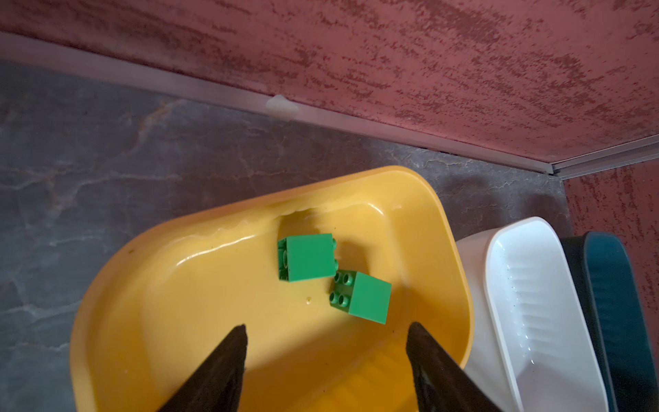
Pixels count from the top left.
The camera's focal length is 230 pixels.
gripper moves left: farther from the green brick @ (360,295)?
yes
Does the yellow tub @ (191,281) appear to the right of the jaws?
no
